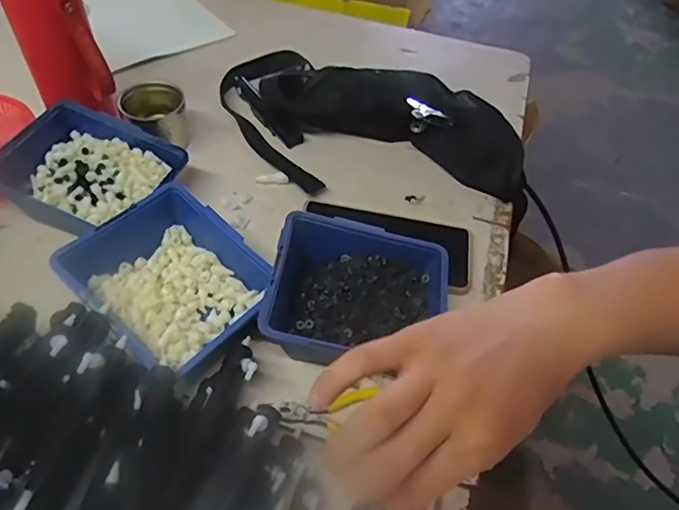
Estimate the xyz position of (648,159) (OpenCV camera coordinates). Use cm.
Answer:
(95.2, -29.5, 161.0)

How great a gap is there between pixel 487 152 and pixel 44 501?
1.536ft

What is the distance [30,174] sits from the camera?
1.548ft

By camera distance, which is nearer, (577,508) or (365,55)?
(365,55)

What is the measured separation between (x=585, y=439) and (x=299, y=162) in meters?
0.94

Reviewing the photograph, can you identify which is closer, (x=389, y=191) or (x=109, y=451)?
(x=109, y=451)

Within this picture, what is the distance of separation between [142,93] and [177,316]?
0.26 metres

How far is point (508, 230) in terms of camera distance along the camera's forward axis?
525 mm

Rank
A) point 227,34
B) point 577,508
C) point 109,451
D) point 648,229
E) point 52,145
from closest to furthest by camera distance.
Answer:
point 109,451 → point 52,145 → point 227,34 → point 577,508 → point 648,229

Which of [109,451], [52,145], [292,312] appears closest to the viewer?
[109,451]

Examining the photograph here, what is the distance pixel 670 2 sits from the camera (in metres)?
2.15

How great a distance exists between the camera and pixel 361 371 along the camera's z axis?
23.8 centimetres

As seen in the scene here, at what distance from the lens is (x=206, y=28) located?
26.65 inches

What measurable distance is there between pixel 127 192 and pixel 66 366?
195 mm

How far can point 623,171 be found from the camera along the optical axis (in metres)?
1.60

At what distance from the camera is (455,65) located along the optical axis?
2.318ft

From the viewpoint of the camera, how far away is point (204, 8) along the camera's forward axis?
0.72 metres

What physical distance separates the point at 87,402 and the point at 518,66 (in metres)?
0.64

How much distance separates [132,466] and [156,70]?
487 mm

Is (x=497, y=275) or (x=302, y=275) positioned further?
(x=497, y=275)

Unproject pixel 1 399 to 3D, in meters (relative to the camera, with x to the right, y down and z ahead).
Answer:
(-0.210, 0.090, 0.326)

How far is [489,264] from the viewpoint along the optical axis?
1.626 feet

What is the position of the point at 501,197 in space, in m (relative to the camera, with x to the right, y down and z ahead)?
(0.168, -0.060, 0.545)
